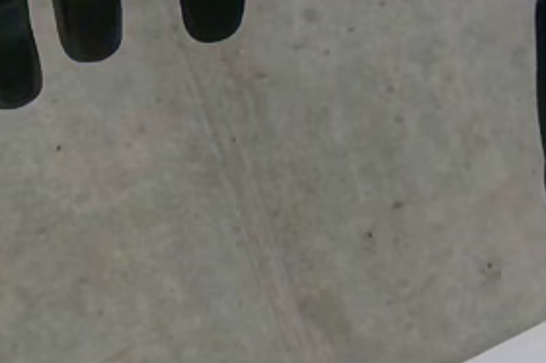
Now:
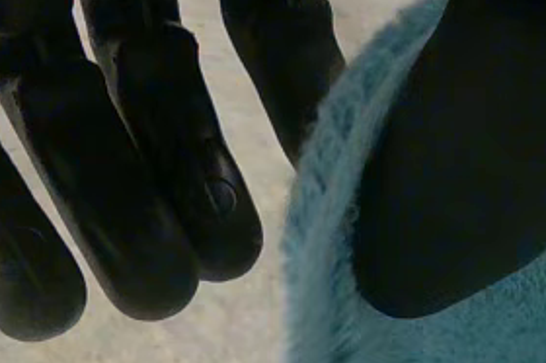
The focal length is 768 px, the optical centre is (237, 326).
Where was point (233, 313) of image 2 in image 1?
[33, 308]
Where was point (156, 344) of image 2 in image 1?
out of view
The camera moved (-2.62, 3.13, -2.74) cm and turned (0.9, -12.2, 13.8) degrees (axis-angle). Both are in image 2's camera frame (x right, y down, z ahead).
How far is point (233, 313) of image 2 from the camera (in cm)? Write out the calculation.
Match in image 1: (33, 308)
Lens distortion: small
Corrected for the turn = (33, 308) rotated by (-0.9, 12.2, -13.8) degrees = (203, 349)
Disparity in y = 349 − 313 = 36 px
Pixels from centre = 349 − 326 = 23 px
Depth = (focal length × move down − pixels from centre × move ahead) ÷ disparity = (768 × 3.13 − 23 × (-2.74)) ÷ 36 = (2403.84 − (-63.02)) ÷ 36 = 2466.86 ÷ 36 = 68.5 cm
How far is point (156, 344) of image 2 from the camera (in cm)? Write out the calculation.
Match in image 1: out of view, so can't triangulate
Depth by eye ≈ 66.3 cm
